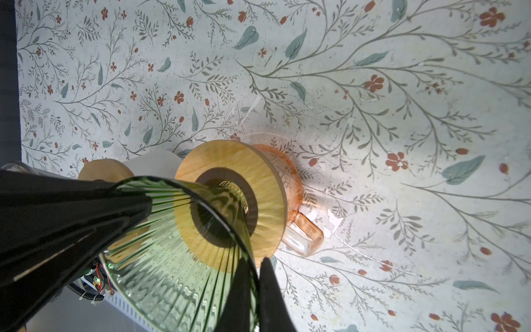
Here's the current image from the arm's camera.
Is the target, the round wooden collar at (218, 159), left or right of where the fingers are? left
Distance the end effector must still advance to draw level with the round wooden collar at (218, 159)? 6.5 cm
